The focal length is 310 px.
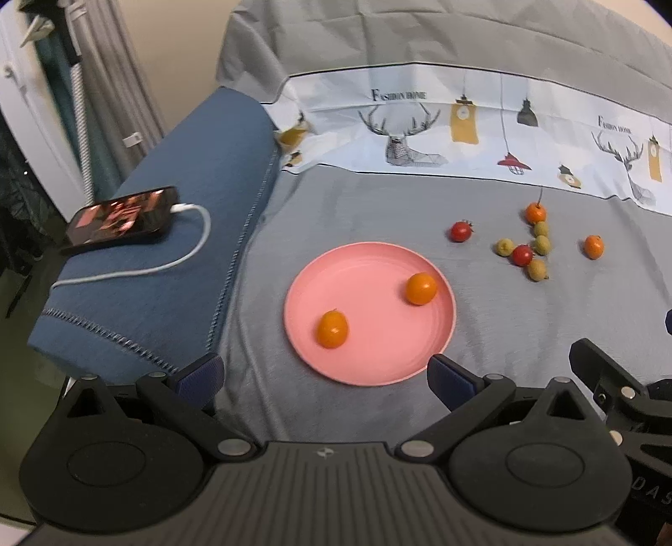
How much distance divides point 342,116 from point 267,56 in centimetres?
21.6

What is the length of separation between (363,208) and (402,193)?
0.078 metres

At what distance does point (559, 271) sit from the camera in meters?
0.370

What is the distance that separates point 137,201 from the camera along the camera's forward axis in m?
0.298

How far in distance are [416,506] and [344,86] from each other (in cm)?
70.8

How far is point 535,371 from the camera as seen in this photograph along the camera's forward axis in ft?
0.961

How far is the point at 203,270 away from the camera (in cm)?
33.0

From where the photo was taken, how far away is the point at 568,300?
0.338 meters

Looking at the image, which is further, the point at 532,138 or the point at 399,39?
the point at 532,138

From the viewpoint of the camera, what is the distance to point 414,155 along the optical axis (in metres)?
0.577

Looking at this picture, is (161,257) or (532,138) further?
(532,138)

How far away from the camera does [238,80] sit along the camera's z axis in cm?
56.9

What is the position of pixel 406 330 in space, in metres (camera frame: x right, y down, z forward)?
(0.090, 0.057, 0.349)

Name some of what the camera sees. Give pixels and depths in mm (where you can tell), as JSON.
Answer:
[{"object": "phone", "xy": [122, 216], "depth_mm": 285}, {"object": "pink plate", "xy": [378, 360], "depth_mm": 331}, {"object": "white cable", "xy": [189, 256]}, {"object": "blue cushion", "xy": [168, 259], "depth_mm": 280}]

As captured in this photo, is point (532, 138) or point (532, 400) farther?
point (532, 138)

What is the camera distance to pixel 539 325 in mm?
326

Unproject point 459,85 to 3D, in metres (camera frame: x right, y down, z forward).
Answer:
(0.284, -0.422, 0.533)

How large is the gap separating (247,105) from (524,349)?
0.613 metres
